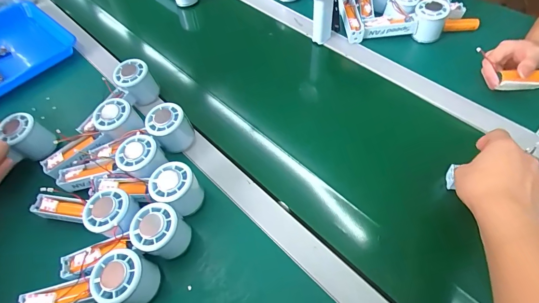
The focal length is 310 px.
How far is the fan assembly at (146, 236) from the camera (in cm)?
39.1
